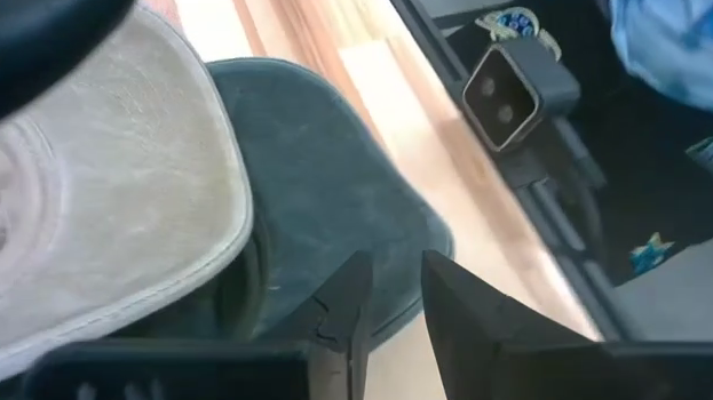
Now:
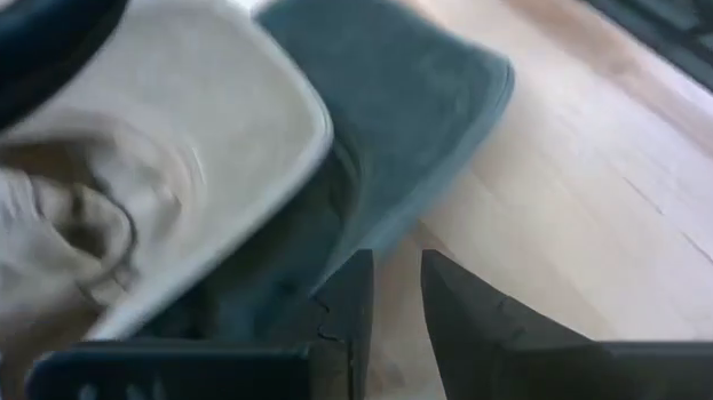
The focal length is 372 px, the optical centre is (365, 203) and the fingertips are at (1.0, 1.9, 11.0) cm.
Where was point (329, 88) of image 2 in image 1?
[260, 177]
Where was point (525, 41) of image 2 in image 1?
[460, 207]
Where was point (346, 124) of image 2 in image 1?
[264, 219]
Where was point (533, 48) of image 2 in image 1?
[467, 220]
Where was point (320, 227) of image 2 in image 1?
[193, 328]
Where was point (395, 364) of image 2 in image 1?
out of view
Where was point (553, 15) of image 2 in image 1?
[488, 195]
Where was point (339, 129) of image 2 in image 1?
[260, 222]
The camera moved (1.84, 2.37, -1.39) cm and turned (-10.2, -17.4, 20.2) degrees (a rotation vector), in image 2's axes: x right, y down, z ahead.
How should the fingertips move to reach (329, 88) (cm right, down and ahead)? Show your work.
In image 1: (260, 177)
Lens distortion: small
With the camera's turn undone = (260, 177) rotated by (10.2, 17.4, -20.2) degrees = (359, 130)
Parallax in y = 130 - 88 = 42 px
Pixels from centre = 130 - 203 = -73 px
Depth = (focal length · move down - pixels from centre · move ahead) / parallax = (372 · 2.37 - (-73) · (-1.39)) / 42 = (881.64 - 101.47) / 42 = 780.17 / 42 = 18.6 cm
Right of the camera = (x - centre x) · depth / focal length = (329 - 365) · 18.6 / 372 = -1.8 cm
Down from the camera = (y - centre y) · depth / focal length = (88 - 203) · 18.6 / 372 = -5.8 cm
From the fingertips = (right, down, depth) - fingertips = (-1.8, -5.8, 18.6) - (1.0, 1.9, 11.0) = (-2.8, -7.7, 7.6) cm
Between the fingers? no
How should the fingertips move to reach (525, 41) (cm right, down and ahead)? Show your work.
In image 1: (460, 207)
Lens distortion: small
With the camera's turn undone = (460, 207) rotated by (10.2, 17.4, -20.2) degrees = (579, 76)
Parallax in x = 579 - 525 = 54 px
Pixels from centre = 579 - 365 = 214 px
Depth = (focal length · move right - pixels from centre · move ahead) / parallax = (372 · 1.84 - 214 · (-1.39)) / 54 = (684.48 - (-297.46)) / 54 = 981.94 / 54 = 18.2 cm
Right of the camera ≈ 8.0 cm
Down from the camera ≈ -8.0 cm
From the fingertips = (right, down, depth) - fingertips = (8.0, -8.0, 18.2) - (1.0, 1.9, 11.0) = (7.0, -9.9, 7.2) cm
Between the fingers? no
